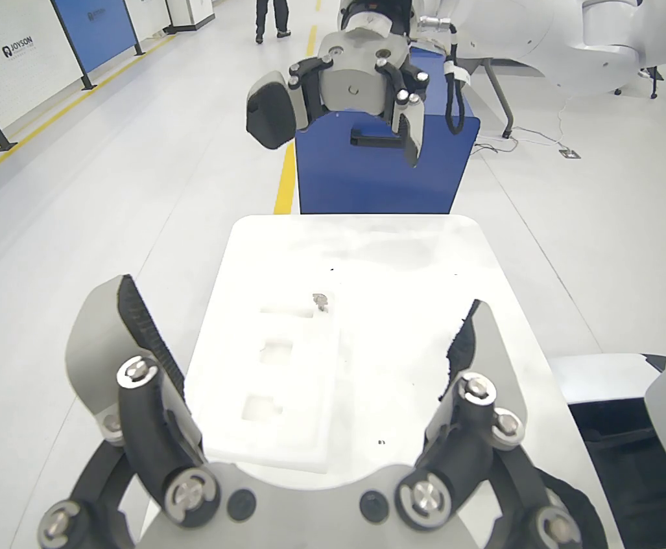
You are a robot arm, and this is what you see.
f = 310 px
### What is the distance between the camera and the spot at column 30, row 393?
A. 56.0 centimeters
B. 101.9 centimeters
B

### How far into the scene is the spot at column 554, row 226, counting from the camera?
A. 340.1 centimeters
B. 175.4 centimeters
B

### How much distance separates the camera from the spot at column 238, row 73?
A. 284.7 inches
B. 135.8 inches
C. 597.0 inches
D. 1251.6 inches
B

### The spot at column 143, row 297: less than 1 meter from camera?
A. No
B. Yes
A

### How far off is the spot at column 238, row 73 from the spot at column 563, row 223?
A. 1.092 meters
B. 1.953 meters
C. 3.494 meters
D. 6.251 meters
C

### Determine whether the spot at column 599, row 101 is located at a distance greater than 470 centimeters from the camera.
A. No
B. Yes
A

